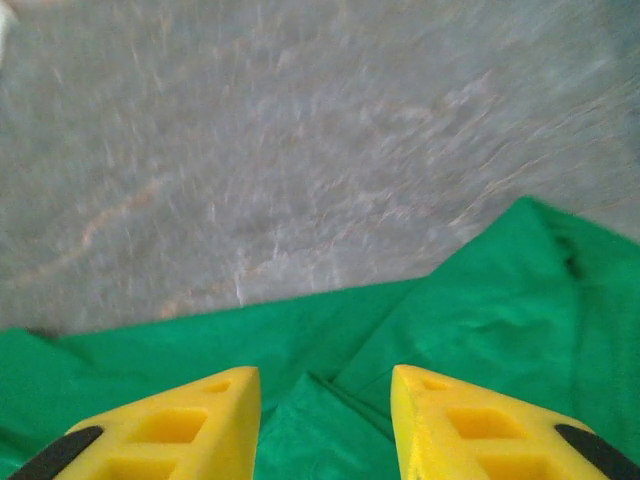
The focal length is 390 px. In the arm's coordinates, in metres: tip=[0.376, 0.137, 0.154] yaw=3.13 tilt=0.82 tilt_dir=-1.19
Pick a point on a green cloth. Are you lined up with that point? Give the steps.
Green cloth: at (527, 315)
Going straight down, the gripper lands at: (417, 365)
Offset right in the image ≈ 0.056 m
Offset up in the image ≈ 0.023 m
Image right, in the arm's axes = (cos(yaw), sin(yaw)) = (cos(3.13), sin(3.13)) = (-1.000, 0.012)
Image up, in the arm's axes = (-sin(yaw), cos(yaw)) = (-0.012, -1.000)
Move = offset right · image right + offset up · image up = 0.056 · (-1.000, 0.012) + 0.023 · (-0.012, -1.000) = (-0.056, -0.022) m
Goal = tip + move = (0.376, 0.137) + (-0.056, -0.022) = (0.320, 0.115) m
Distance to move = √((-0.056)² + (-0.022)²) = 0.060 m
Lined up (within 0.02 m)? 0.060 ≥ 0.02, so no
